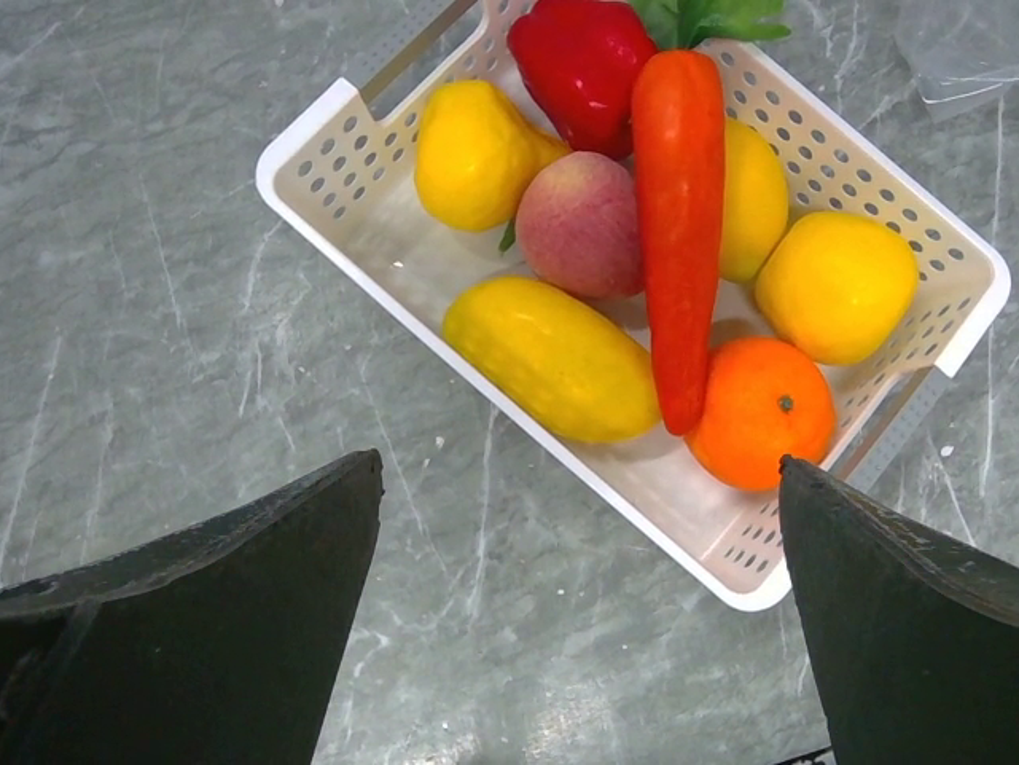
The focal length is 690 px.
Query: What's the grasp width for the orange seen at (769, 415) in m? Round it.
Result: 0.06 m
